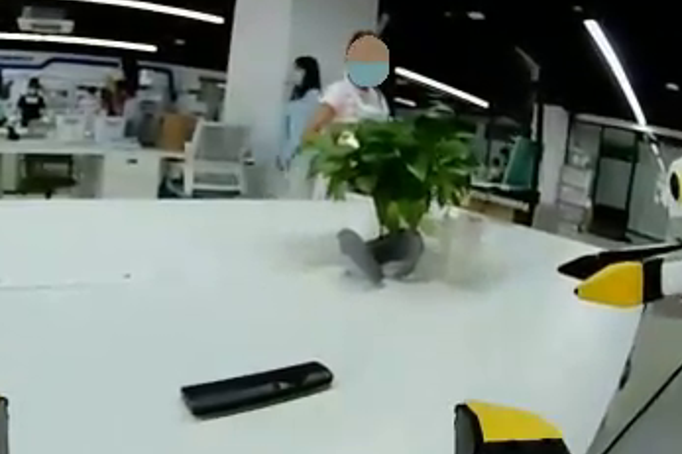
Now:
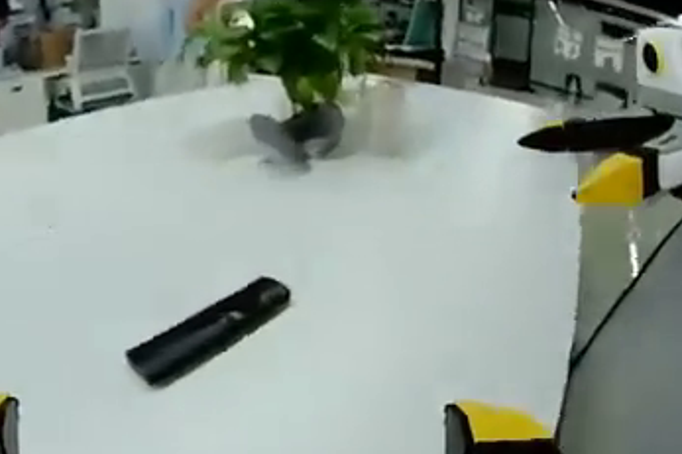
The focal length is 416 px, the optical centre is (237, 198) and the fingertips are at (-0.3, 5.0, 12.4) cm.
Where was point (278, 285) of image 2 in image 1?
[325, 370]
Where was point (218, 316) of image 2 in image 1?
[267, 381]
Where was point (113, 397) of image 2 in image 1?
[156, 424]
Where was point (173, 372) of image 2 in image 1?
[220, 411]
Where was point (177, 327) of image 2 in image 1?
[232, 380]
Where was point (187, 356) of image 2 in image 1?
[235, 403]
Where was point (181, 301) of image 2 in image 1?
[236, 364]
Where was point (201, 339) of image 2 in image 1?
[249, 394]
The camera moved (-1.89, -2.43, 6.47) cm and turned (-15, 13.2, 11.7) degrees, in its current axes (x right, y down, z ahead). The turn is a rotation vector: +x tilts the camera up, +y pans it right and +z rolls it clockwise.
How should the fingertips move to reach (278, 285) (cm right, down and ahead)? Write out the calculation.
In image 1: (325, 370)
Lens distortion: too large to triangulate
Estimated depth ≈ 36.4 cm
Right of the camera ≈ 3.6 cm
Down from the camera ≈ 7.8 cm
Offset = (right, down, depth) - fingertips = (3.6, 7.8, 36.4) - (-0.3, 5.0, 12.4) = (3.9, 2.8, 24.0) cm
Would the fingertips close on that exact spot? no
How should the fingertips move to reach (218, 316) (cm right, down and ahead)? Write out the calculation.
In image 1: (267, 381)
Lens distortion: too large to triangulate
Estimated depth ≈ 33.0 cm
Right of the camera ≈ -1.6 cm
Down from the camera ≈ 9.7 cm
Offset = (right, down, depth) - fingertips = (-1.6, 9.7, 33.0) - (-0.3, 5.0, 12.4) = (-1.3, 4.7, 20.6) cm
Would the fingertips close on that exact spot? no
